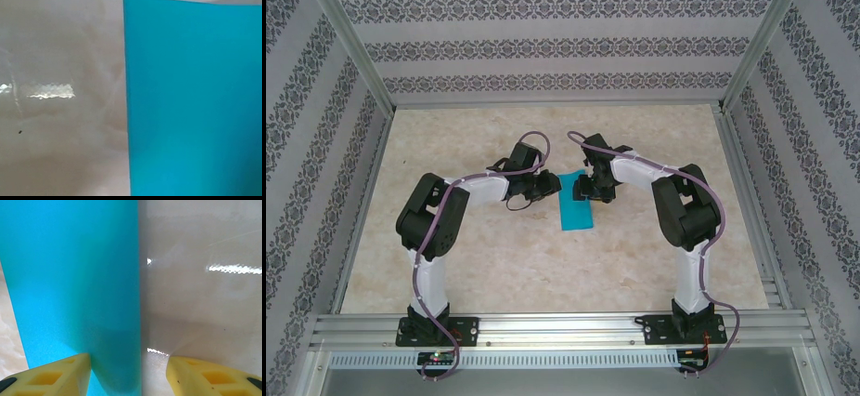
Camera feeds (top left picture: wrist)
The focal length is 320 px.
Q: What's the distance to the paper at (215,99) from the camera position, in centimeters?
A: approximately 13.0 cm
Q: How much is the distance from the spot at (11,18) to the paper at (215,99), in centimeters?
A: approximately 8.2 cm
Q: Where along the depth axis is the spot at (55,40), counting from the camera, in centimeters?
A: approximately 9.4 cm
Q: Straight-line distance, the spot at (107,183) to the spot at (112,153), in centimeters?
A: approximately 1.0 cm
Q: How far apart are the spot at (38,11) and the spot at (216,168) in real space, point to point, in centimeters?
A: approximately 9.3 cm
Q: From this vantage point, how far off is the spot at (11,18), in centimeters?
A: approximately 8.7 cm
